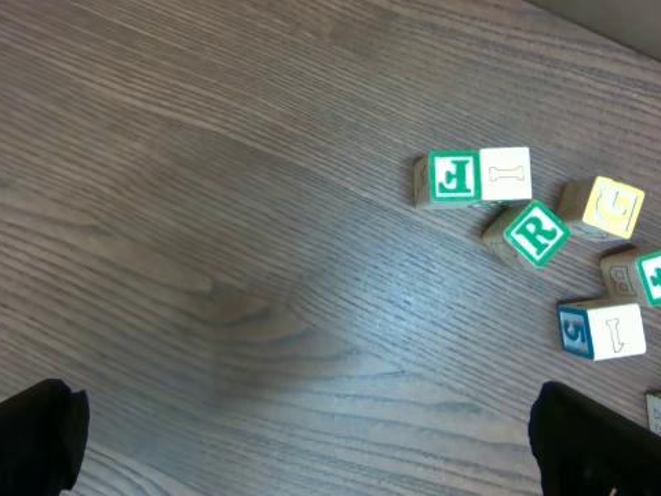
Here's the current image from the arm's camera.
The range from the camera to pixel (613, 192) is two hundred seventy-four millimetres.
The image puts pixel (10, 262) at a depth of two hundred sixty-five millimetres.
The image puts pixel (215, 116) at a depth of two hundred eighty-three millimetres.
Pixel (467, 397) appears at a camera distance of two hundred ninety millimetres.
